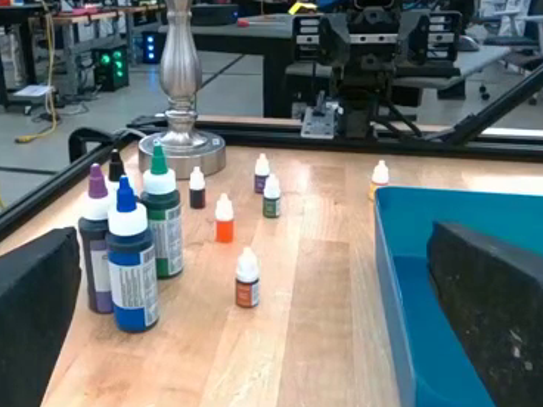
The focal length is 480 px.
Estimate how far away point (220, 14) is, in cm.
127.5
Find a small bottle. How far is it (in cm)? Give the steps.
Location: (247, 273)
Endpoints: (247, 247), (247, 307)
Size in the image = 307 - 247 = 60 px
Actual size ~ 4.8 cm
Depth = focal length * actual size / size in the image = 480 * 4.8 / 60 = 38.4 cm
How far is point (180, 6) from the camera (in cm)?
60.3
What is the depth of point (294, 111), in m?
1.054
